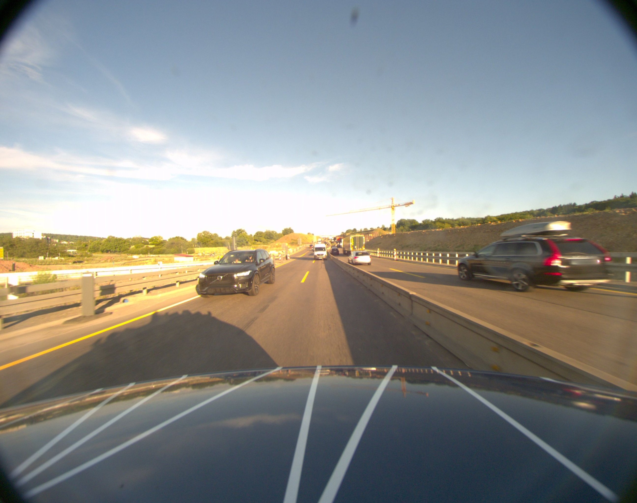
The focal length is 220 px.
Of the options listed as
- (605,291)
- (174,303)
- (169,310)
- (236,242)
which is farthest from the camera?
(236,242)

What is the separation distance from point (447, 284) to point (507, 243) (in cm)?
1818

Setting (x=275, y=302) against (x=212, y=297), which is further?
(x=212, y=297)

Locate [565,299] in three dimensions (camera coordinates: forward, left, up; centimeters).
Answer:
(573, -630, -115)

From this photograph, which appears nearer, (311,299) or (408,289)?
(311,299)

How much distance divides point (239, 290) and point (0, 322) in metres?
4.95

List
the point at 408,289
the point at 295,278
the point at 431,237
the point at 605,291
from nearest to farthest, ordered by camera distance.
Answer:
1. the point at 605,291
2. the point at 408,289
3. the point at 295,278
4. the point at 431,237

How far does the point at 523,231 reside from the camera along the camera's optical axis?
73.6 feet

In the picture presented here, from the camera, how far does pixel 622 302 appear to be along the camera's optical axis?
4969 mm

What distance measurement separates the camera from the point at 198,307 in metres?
7.38

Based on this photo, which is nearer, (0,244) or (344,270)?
(344,270)

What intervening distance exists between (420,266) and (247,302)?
1726cm

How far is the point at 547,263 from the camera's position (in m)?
6.40

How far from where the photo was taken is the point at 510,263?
7592 millimetres

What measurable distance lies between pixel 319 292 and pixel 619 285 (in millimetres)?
7861

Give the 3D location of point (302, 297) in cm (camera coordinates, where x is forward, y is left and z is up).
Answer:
(820, 63, -159)

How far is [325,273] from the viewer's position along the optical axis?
626 inches

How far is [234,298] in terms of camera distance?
8.34m

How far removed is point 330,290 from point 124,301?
7665 mm

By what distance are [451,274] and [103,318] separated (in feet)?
53.4

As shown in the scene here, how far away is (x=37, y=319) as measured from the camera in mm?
6308

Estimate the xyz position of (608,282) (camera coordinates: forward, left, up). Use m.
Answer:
(5.07, -6.56, -0.65)

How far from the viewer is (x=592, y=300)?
17.5 feet
